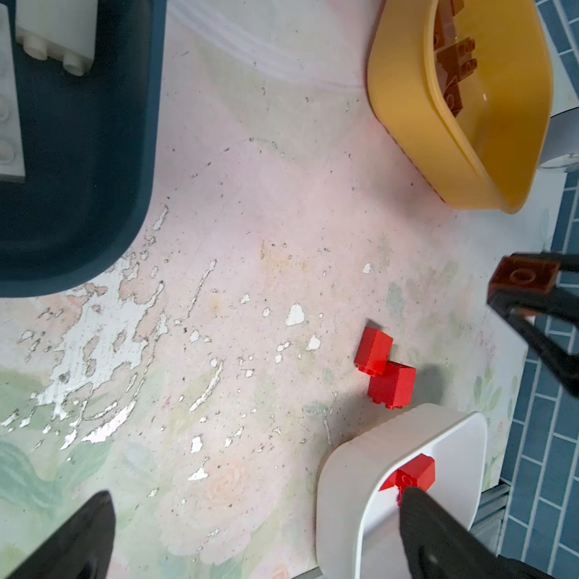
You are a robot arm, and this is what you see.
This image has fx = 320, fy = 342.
### How far away along the pointing direction is the yellow tub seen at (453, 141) from the gripper fingertips?
A: 0.126 m
B: 0.456 m
C: 0.240 m
C

### If I want the fingers aimed exactly at the yellow tub, how do I shift them without going forward?
A: 0.164 m right and 0.083 m up
B: 0.164 m left and 0.083 m down
C: 0.164 m left and 0.083 m up
D: 0.164 m right and 0.083 m down
A

